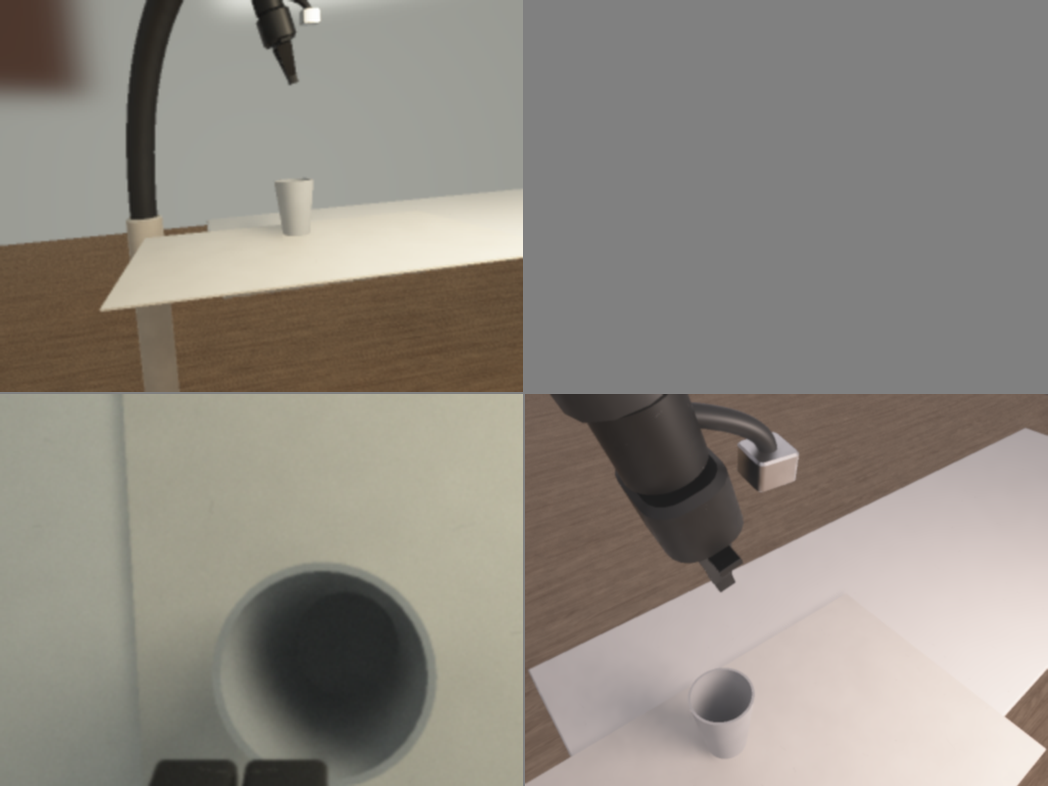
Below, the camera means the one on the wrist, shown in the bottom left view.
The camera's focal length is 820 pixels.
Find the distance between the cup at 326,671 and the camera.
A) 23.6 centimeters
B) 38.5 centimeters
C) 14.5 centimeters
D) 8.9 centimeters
B)
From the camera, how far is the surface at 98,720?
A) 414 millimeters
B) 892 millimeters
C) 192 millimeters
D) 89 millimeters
A)
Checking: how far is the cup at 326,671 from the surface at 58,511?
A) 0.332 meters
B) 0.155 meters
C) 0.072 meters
B)
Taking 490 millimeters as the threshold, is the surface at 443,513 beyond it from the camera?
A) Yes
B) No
B)
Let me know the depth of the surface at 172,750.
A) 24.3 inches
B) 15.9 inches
B)
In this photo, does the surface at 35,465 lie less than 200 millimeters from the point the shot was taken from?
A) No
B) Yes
A)
